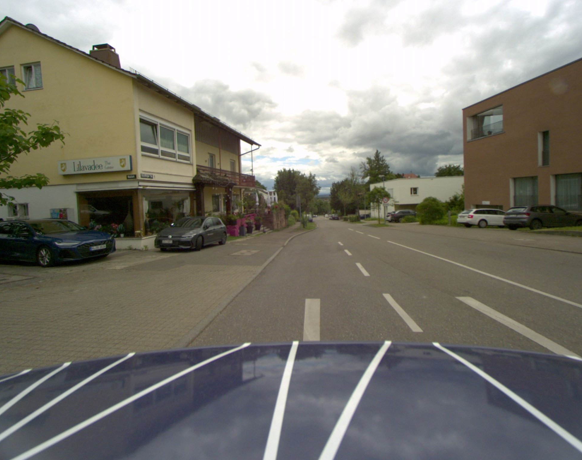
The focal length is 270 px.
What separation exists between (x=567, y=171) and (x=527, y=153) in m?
3.13

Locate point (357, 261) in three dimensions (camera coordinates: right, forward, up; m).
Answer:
(2.10, 8.76, -0.98)

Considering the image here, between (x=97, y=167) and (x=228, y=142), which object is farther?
(x=228, y=142)

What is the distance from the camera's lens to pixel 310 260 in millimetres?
9567

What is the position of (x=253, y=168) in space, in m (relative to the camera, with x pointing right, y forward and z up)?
(-3.47, 24.81, 5.70)

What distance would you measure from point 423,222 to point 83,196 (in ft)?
91.3

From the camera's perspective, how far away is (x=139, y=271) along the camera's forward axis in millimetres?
8242

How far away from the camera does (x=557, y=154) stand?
18.3 m

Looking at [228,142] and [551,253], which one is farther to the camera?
[228,142]

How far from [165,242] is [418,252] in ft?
32.1

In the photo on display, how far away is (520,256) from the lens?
926cm

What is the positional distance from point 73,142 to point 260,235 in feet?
42.0

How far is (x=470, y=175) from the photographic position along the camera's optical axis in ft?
85.3

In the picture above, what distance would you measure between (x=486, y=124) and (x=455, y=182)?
21.2 meters

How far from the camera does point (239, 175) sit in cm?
2154

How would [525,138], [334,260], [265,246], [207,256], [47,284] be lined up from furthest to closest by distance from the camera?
[525,138] > [265,246] > [207,256] > [334,260] > [47,284]

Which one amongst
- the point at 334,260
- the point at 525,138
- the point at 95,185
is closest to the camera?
the point at 334,260

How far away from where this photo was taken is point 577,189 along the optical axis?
18.0 meters

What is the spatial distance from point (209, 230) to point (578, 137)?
23566mm

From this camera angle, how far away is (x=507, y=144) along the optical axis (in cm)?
2181

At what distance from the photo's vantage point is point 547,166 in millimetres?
19024

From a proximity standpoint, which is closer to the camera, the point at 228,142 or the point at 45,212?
the point at 45,212

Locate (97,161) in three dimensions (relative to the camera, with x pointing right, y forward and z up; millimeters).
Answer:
(-7927, 11119, 2838)
